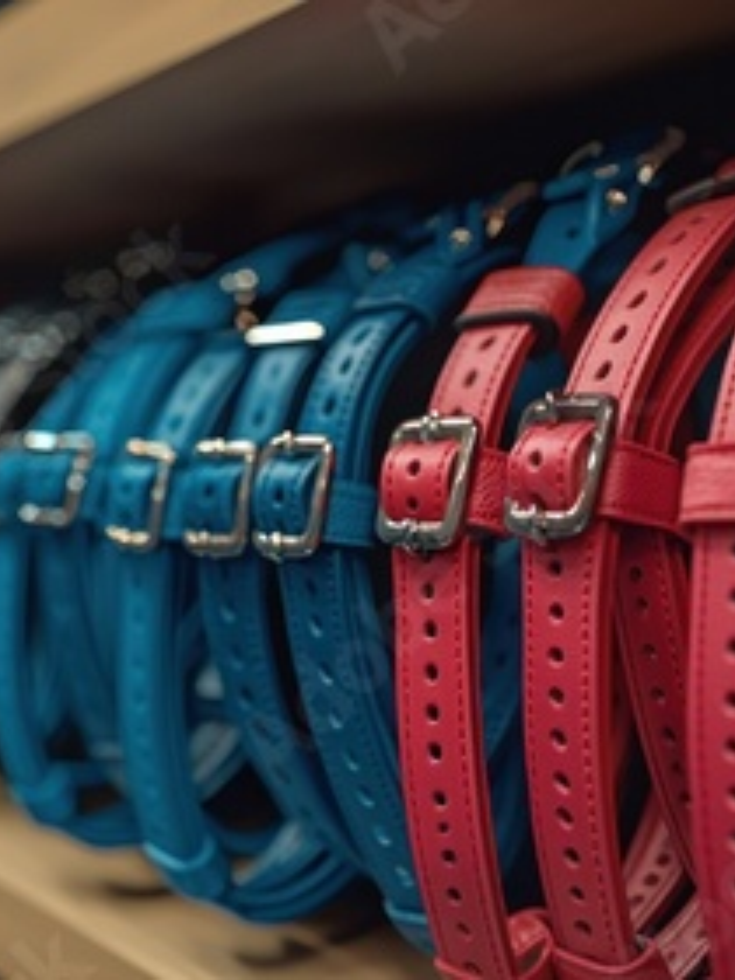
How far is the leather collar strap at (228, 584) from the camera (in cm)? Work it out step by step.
Opposite edges: (274, 245), (270, 923)
True size ≈ 27.8 cm
Apparent size = √((274 − 270)² + (923 − 245)²) = 678 px
Focal length ≈ 1310 px
Distance = focal length × true size / apparent size = 1310 × 27.8 / 678 = 53.7 cm
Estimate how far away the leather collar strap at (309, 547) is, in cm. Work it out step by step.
Opposite edges: (348, 243), (309, 912)
True size ≈ 25.6 cm
Apparent size = √((348 − 309)² + (912 − 243)²) = 670 px
Distance = focal length × true size / apparent size = 1310 × 25.6 / 670 = 50.1 cm
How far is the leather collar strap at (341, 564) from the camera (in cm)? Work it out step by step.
Opposite edges: (485, 205), (396, 928)
True size ≈ 25.5 cm
Apparent size = √((485 − 396)² + (928 − 205)²) = 728 px
Distance = focal length × true size / apparent size = 1310 × 25.5 / 728 = 45.9 cm
